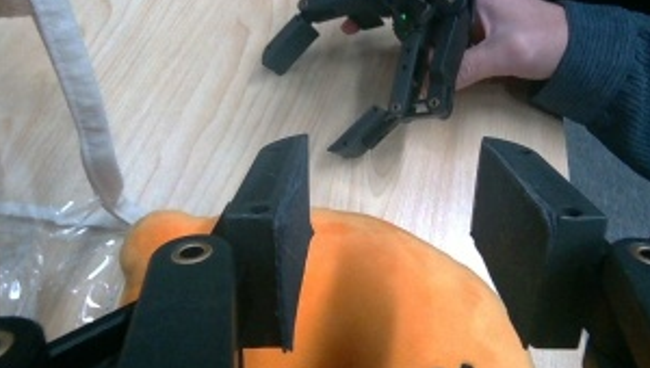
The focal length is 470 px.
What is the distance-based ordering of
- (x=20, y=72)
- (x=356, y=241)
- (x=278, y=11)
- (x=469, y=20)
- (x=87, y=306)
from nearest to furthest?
(x=356, y=241) → (x=87, y=306) → (x=469, y=20) → (x=20, y=72) → (x=278, y=11)

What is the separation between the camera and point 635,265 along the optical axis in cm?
6.5

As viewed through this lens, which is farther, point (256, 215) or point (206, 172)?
point (206, 172)

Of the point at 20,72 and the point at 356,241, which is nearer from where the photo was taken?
the point at 356,241

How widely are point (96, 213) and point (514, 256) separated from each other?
23.1 cm

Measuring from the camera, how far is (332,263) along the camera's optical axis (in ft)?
0.48

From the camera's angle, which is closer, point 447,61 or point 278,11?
point 447,61

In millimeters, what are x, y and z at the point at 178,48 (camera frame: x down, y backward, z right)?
(-94, -328, -101)

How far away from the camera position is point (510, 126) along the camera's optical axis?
1.077 feet

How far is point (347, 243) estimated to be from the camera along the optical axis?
5.96 inches

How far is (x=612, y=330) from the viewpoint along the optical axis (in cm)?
6.9

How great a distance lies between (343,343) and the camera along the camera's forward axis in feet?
0.43

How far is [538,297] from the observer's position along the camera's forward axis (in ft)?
0.26

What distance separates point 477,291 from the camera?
0.489ft

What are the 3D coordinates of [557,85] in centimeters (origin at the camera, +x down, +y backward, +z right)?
(-6.5, -29.8, 15.3)

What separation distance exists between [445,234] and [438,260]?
0.12 m

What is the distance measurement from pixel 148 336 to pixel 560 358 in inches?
9.75

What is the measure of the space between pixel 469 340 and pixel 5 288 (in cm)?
21.5

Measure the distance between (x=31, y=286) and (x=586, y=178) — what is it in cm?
112.4

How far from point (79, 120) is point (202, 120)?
0.14 meters

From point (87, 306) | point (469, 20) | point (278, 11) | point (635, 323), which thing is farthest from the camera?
point (278, 11)

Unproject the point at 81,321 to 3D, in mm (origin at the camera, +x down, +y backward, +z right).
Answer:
(64, -228, -113)

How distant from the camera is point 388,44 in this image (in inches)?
14.01
